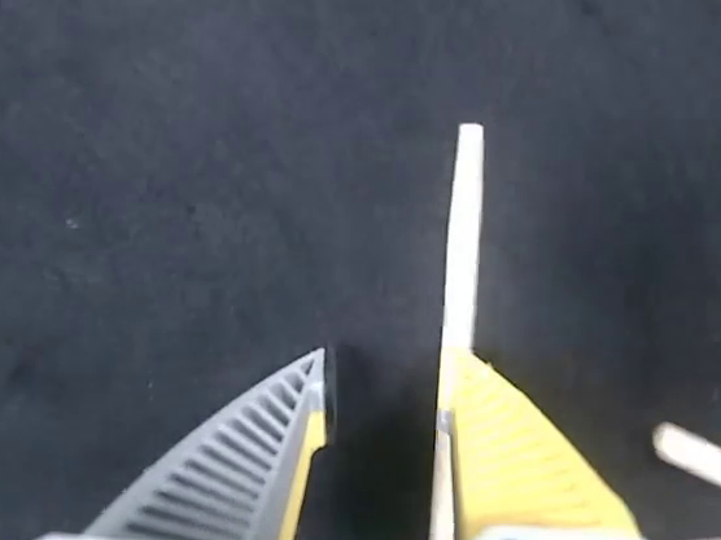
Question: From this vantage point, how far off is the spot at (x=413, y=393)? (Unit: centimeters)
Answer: 13.1 centimeters

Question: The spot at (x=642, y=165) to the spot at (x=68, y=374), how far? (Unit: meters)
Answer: 0.133 meters

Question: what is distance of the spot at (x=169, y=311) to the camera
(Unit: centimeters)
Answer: 13.1 centimeters

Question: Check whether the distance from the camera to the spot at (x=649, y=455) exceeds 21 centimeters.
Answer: nope

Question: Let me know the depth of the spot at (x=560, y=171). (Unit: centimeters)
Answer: 12.3 centimeters

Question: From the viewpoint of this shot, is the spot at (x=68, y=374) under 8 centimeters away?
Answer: nope

